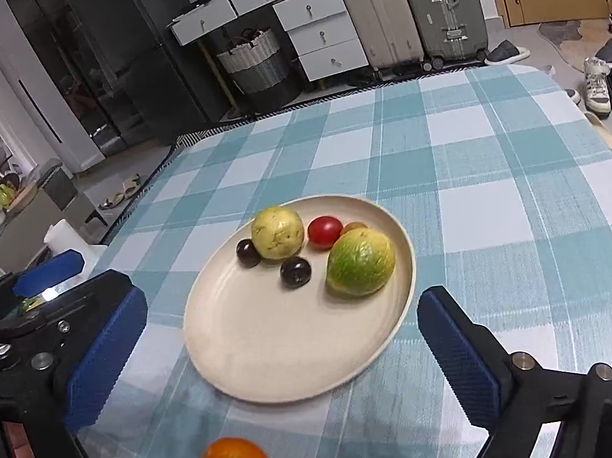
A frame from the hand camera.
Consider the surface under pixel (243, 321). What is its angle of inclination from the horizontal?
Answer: 1°
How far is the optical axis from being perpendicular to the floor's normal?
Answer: 39°
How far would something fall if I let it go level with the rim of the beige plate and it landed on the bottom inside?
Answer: 2 cm
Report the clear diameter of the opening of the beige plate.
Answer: 19 cm
